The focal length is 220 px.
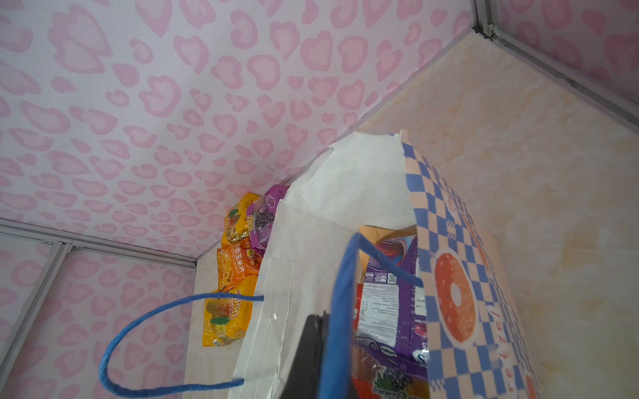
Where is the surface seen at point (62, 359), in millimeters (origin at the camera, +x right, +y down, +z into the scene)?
(-695, 404, 604)

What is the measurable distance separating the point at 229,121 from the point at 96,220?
55.9 cm

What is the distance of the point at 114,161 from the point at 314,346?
28.86 inches

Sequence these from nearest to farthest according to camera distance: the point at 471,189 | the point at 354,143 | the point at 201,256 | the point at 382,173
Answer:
the point at 354,143 < the point at 382,173 < the point at 471,189 < the point at 201,256

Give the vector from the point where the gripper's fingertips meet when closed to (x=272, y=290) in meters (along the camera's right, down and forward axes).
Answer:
(-0.045, 0.037, 0.136)

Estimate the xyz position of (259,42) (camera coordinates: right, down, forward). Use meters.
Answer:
(-0.116, -0.293, 0.441)

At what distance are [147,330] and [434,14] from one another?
117.7 cm

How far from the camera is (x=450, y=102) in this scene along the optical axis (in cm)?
44.3

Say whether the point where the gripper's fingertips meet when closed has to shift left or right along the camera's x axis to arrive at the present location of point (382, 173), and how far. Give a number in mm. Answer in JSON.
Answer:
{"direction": "right", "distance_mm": 67}

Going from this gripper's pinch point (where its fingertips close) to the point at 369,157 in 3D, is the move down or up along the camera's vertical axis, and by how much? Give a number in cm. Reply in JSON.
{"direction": "up", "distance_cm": 8.9}

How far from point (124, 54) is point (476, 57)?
2.220 ft

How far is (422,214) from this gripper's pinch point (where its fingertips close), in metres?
0.09

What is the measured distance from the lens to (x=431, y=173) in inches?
6.89

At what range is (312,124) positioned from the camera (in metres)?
0.60

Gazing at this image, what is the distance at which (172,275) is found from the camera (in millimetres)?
902

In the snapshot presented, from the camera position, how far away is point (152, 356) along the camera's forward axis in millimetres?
743

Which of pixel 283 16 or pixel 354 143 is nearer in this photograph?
pixel 354 143

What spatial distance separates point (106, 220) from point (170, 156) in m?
0.35

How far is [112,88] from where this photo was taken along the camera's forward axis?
454 mm

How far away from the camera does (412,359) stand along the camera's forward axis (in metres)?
0.22

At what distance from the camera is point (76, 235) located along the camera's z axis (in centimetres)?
72.0

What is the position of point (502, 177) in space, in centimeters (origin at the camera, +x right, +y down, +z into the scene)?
(28.7, -3.4, 34.6)

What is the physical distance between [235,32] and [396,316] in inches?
20.23

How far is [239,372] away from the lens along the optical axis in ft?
0.69

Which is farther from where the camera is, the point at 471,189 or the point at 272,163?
the point at 272,163

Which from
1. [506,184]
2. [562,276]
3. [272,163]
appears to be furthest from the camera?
[272,163]

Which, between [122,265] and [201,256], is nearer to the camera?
[122,265]
